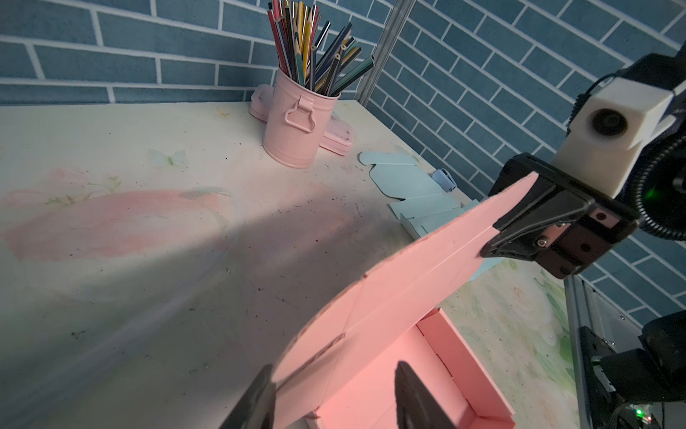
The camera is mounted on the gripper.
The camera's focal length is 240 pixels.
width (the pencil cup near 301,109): 3 inches
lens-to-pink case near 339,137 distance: 19 inches
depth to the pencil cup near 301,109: 13 inches
